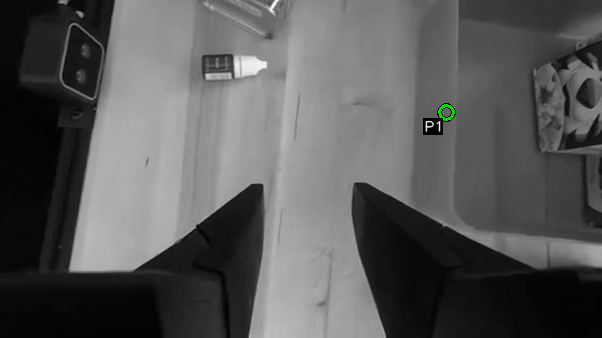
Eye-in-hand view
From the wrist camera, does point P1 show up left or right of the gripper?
right
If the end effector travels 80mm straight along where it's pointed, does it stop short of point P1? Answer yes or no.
yes
